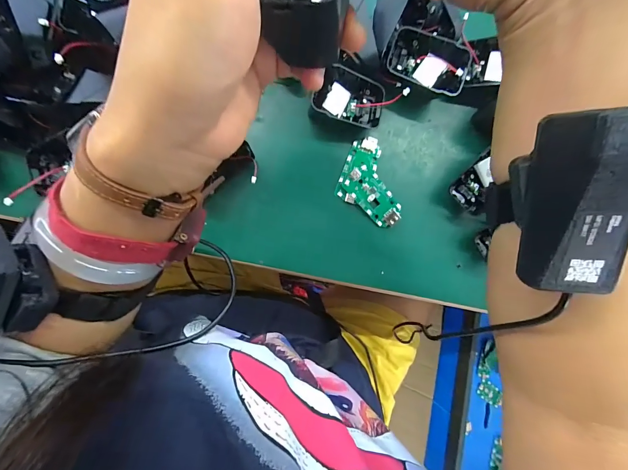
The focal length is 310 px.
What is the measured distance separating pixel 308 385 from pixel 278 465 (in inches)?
2.41

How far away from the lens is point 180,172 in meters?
0.132

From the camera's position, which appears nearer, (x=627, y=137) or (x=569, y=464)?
(x=627, y=137)

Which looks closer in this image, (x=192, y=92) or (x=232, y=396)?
(x=192, y=92)

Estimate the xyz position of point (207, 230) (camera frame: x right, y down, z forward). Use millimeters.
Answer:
(-100, -4, 295)

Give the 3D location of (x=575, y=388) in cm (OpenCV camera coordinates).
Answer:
(13.3, 7.9, 16.1)

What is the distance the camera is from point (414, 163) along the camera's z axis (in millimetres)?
314

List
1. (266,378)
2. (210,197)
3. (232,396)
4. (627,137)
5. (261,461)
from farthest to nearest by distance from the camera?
(210,197) > (266,378) > (232,396) > (261,461) > (627,137)

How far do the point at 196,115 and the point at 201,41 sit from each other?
0.024 m

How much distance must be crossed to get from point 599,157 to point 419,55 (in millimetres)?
236

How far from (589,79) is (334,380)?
0.248 meters

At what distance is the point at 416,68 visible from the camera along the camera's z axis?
29.2cm

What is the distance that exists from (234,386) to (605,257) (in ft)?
0.545

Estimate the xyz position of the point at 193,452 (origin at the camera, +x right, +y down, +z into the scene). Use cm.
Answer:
(-4.7, 8.5, 12.3)

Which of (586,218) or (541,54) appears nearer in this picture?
(586,218)

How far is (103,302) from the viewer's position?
184 mm

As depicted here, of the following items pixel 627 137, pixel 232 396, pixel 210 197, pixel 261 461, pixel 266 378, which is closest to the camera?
pixel 627 137

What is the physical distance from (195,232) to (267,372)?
0.089 metres

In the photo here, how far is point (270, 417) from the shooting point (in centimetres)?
14.6

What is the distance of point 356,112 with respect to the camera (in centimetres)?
29.8

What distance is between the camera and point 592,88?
12.9 centimetres

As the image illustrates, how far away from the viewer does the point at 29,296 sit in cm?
14.9

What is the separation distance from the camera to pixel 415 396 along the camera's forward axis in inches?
25.46
